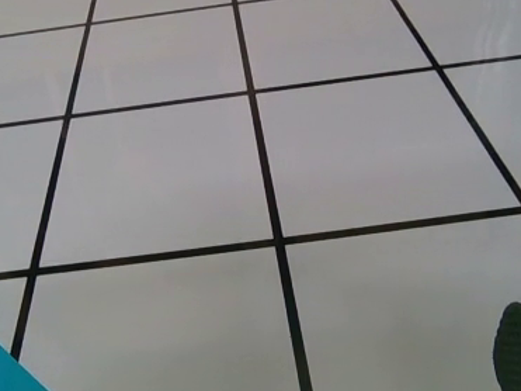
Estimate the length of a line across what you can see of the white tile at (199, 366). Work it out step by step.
Real size ≈ 8.4 cm
Edges: (45, 384), (291, 356)
Apparent size = √((291 − 45)² + (384 − 356)²) = 248 px
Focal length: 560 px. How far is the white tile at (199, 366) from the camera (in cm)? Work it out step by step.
Depth = focal length × real size / apparent size = 560 × 8.4 / 248 = 19.0 cm
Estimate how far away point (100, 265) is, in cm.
22.4
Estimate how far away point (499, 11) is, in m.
0.33
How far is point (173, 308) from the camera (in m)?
0.20
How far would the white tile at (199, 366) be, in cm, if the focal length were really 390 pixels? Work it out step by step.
Depth = focal length × real size / apparent size = 390 × 8.4 / 248 = 13.2 cm
